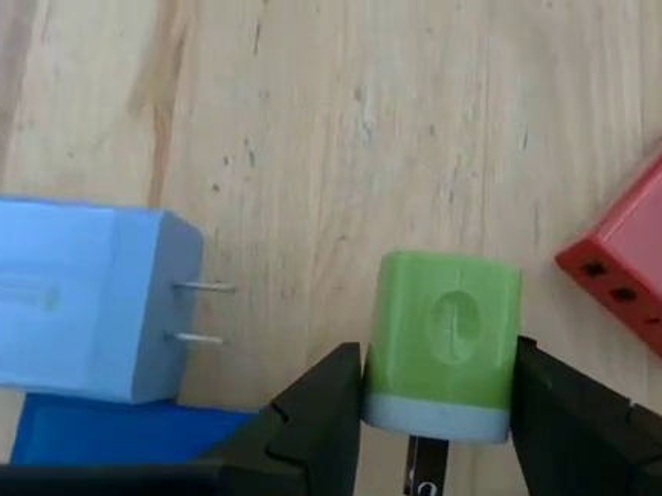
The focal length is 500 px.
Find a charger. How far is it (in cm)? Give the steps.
Pixel: (51, 299)
Endpoints: (54, 392), (77, 203)
Span in pixels = sqrt((77 - 54)^2 + (392 - 203)^2) = 190 px
Real span ≈ 4.3 cm
Distance = focal length * real span / span in pixels = 500 * 4.3 / 190 = 11.3 cm
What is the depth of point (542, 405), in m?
0.08
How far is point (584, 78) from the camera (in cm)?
14.5
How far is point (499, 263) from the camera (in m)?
0.10
